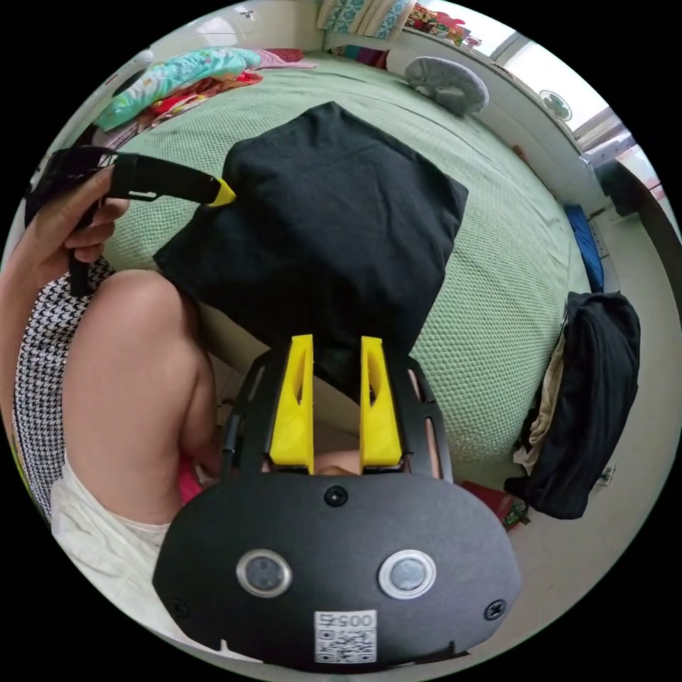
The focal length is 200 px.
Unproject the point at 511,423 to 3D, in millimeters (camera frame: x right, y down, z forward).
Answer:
(260, 118, 222)

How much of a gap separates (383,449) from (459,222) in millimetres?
317

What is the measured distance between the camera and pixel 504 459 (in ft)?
0.766

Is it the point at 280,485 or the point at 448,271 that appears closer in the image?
the point at 280,485

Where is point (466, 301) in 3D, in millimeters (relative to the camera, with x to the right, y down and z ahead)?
(160, -57, 221)

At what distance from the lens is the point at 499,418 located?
21.8cm

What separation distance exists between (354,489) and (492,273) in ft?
1.088

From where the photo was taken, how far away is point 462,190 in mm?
235

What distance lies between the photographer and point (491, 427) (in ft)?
0.711

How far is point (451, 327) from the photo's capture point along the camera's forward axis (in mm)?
214

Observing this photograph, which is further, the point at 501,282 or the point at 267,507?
the point at 501,282

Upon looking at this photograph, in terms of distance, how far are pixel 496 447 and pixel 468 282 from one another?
250mm

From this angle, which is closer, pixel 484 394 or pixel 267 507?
pixel 267 507

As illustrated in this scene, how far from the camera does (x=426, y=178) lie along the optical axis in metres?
0.212

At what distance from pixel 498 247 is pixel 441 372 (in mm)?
255

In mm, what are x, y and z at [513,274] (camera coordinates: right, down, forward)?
(292, -121, 248)

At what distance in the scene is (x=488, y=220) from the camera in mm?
259

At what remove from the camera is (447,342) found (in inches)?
8.29

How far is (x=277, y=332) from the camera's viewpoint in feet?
0.588

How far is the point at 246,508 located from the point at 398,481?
0.044 metres

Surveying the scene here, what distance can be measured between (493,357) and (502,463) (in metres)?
0.202
